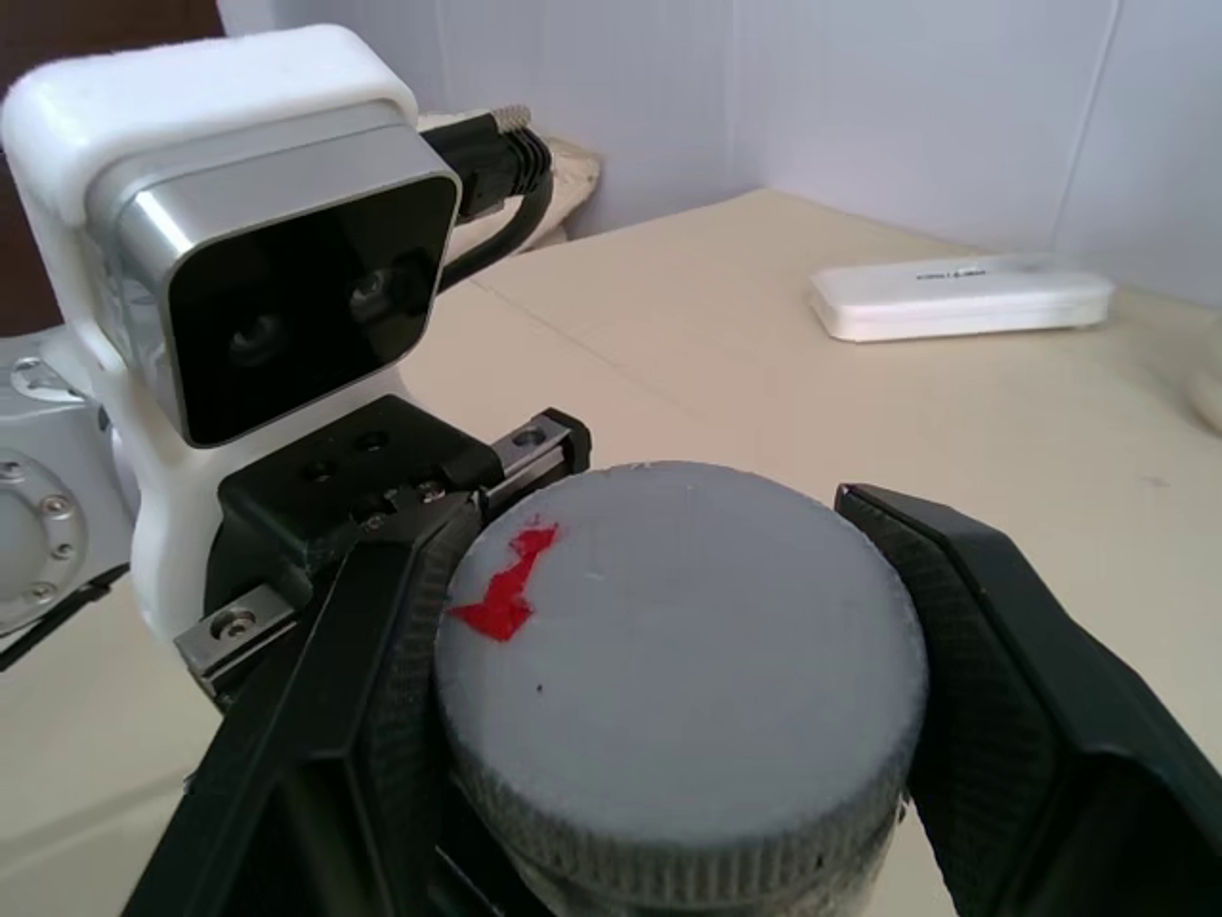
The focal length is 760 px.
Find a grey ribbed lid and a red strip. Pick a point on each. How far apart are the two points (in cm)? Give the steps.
Grey ribbed lid: at (680, 667), depth ≈ 7.0 cm
Red strip: at (503, 610), depth ≈ 7.6 cm
Offset in the image plane ≈ 1.8 cm
Depth offset = 7.6 − 7.0 = 0.6 cm
Total distance = √(offset in the image plane² + depth offset²) = √(1.8² + 0.6²) = 1.9 cm
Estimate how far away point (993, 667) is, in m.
0.064
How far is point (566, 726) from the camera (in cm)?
6.6
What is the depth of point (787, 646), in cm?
7.1
